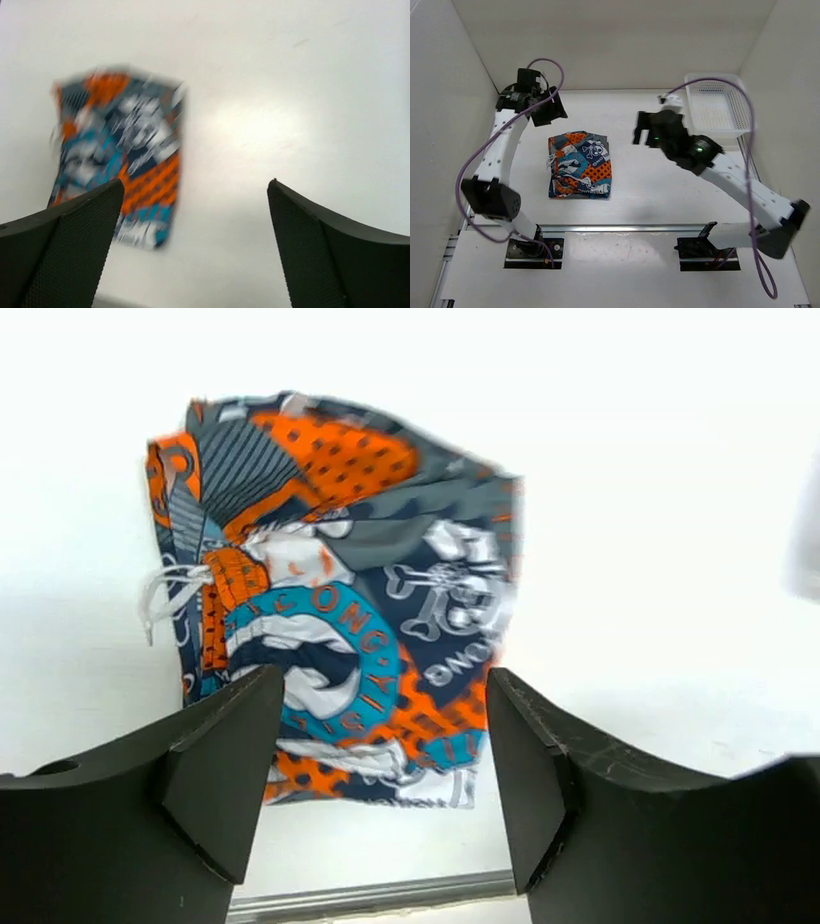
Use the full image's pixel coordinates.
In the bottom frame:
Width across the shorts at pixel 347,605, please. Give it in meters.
About 0.251 m, judging by the image.

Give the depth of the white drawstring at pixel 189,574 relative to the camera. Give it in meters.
Roughly 0.340 m from the viewpoint.

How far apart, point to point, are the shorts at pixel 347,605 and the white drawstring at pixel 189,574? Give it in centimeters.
They're about 10.7 cm apart.

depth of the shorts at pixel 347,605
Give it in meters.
Somewhere near 0.346 m.

